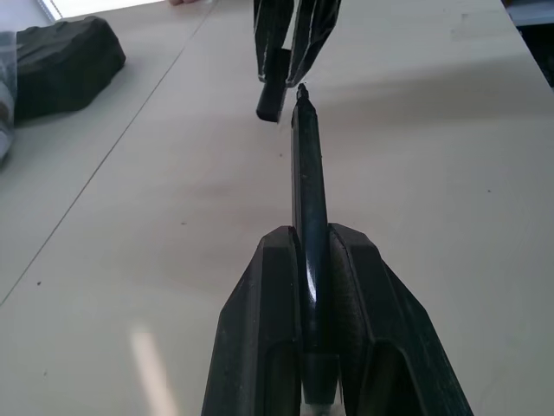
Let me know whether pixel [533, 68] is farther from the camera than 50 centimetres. no
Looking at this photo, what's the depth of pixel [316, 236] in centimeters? 8.8 centimetres
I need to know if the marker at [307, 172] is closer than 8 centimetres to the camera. no
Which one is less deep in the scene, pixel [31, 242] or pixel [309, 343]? pixel [309, 343]
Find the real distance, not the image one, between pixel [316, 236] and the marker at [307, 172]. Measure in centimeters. 2.2 centimetres
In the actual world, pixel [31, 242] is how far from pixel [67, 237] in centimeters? 3.3 centimetres
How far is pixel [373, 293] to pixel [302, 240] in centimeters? 2.8 centimetres
